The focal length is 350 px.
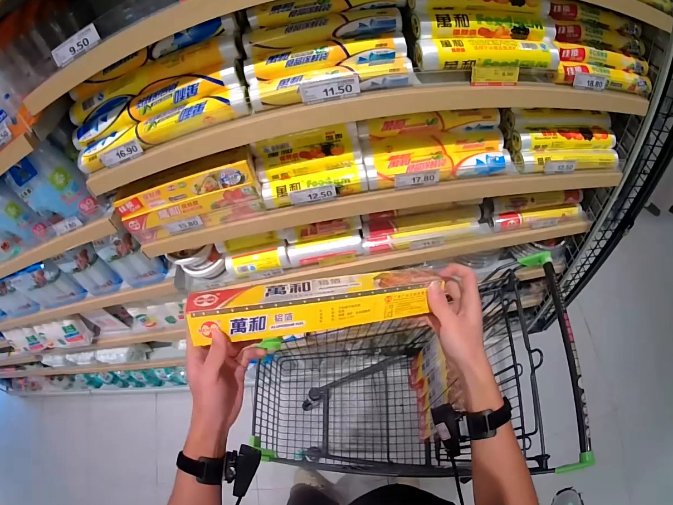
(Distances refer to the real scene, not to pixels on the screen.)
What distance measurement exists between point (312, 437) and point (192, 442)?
2.551ft

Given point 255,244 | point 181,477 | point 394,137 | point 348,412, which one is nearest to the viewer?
point 181,477

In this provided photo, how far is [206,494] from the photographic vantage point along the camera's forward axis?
1.049ft

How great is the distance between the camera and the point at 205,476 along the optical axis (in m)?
0.324

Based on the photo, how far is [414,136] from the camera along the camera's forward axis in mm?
657

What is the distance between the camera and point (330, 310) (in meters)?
0.398

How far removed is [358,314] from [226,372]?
0.184 m

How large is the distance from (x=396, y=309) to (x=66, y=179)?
671 mm

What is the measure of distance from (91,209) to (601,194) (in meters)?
1.322

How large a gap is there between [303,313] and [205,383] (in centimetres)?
14.0

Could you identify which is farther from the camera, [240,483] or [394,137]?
[394,137]

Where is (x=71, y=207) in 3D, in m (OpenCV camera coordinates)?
(-0.586, -0.114, 0.597)

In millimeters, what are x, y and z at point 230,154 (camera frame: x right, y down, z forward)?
(-204, -193, 631)

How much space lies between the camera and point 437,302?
420mm

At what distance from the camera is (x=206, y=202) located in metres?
0.656

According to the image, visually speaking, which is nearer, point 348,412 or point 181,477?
point 181,477

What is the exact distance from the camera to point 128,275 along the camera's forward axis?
2.720ft

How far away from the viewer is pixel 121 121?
50.1cm

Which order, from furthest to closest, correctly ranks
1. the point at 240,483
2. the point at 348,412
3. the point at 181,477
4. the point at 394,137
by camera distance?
the point at 348,412 > the point at 394,137 > the point at 240,483 > the point at 181,477

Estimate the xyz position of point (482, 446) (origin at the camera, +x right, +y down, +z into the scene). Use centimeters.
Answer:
(18.3, 23.6, 34.9)

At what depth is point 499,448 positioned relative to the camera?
0.335 metres

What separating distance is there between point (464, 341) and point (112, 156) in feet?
2.128

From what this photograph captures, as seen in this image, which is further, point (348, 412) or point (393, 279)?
point (348, 412)
